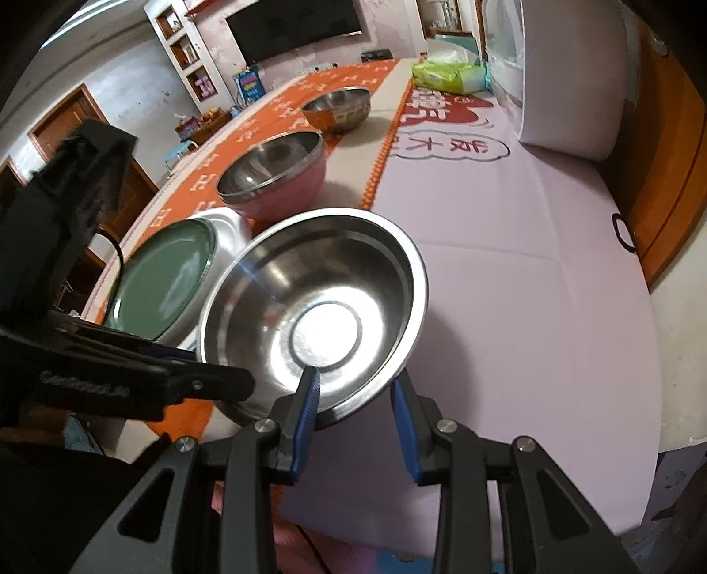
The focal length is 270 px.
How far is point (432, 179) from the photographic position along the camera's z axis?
25.7 cm

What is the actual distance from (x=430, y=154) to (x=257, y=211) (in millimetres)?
212

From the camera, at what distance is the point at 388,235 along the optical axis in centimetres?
15.9

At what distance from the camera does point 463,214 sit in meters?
0.223

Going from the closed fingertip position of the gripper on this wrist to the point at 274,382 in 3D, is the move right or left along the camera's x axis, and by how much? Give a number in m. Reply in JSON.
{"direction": "left", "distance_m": 0.056}

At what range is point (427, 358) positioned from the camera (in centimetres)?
17.0

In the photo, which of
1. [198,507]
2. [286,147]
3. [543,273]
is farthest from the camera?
[286,147]

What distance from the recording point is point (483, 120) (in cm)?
31.1

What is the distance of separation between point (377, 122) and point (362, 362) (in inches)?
14.67

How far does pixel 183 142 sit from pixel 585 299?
2.981m

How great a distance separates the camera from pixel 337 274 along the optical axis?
198 millimetres

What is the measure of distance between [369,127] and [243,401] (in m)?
0.398

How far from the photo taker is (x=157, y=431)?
7.10 inches

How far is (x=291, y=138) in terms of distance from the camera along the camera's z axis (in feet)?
0.854

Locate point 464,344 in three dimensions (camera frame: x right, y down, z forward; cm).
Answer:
(7.2, 2.7, 16.9)

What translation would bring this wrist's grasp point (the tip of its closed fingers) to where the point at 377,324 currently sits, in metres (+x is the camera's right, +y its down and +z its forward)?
(0.013, -0.023, 0.047)

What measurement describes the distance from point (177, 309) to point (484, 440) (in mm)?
250

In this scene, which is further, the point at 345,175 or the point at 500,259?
the point at 345,175

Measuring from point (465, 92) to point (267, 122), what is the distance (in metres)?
0.430

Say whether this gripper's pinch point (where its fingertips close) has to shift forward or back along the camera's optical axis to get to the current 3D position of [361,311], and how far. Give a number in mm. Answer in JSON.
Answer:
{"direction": "forward", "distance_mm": 57}

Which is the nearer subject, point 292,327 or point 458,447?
point 458,447

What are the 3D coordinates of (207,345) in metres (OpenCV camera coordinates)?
(-0.097, 0.027, 0.158)

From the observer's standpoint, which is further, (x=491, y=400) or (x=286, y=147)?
(x=286, y=147)

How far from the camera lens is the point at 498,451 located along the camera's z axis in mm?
70

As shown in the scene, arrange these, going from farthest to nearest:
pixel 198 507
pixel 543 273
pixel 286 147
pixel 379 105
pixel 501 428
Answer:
pixel 379 105 > pixel 286 147 > pixel 543 273 > pixel 501 428 > pixel 198 507

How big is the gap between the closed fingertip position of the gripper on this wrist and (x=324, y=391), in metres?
0.041

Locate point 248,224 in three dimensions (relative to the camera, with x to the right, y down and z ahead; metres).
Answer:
(-0.113, -0.084, 0.262)
